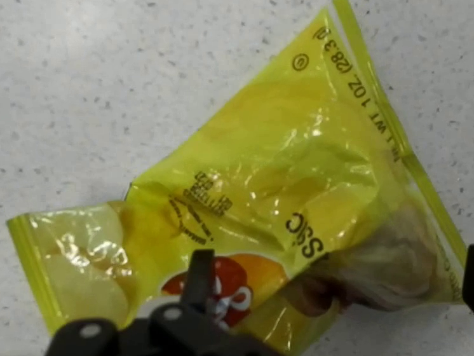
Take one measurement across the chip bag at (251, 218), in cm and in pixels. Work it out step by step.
Physical size ~ 14.7 cm
Edge pixels: (44, 317), (408, 144)
Size in the image = sqrt((408 - 44)**2 + (317 - 144)**2) = 403 px
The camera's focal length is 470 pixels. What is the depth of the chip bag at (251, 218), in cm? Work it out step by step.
Distance from the camera = focal length * physical size / size in the image = 470 * 14.7 / 403 = 17.1 cm
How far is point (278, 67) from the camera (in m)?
0.171
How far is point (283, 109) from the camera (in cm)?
16.4
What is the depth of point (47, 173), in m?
0.188
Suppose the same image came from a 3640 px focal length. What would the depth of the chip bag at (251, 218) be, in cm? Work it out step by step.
Distance from the camera = focal length * physical size / size in the image = 3640 * 14.7 / 403 = 132.8 cm
